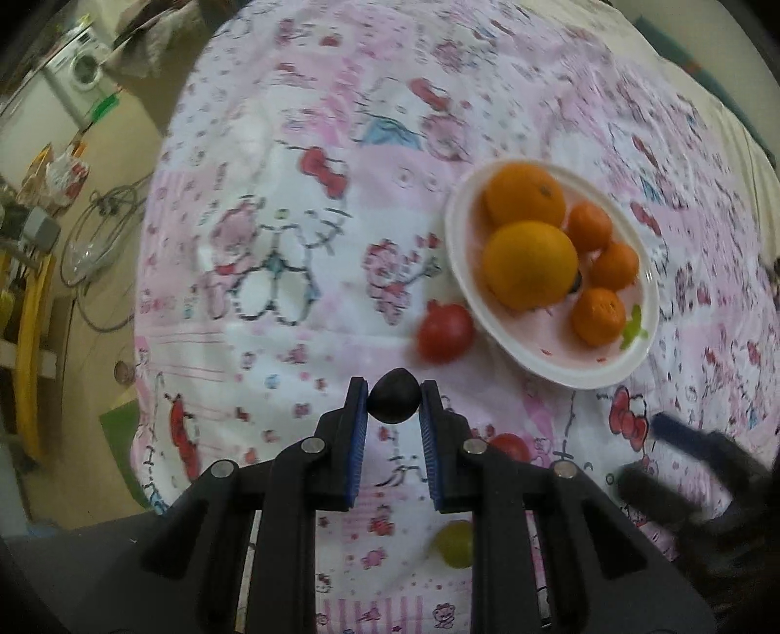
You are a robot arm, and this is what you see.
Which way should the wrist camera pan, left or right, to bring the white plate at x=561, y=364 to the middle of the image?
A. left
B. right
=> B
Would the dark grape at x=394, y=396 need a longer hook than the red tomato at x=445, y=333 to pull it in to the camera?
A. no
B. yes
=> A
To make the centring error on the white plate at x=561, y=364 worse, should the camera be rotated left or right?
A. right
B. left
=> B
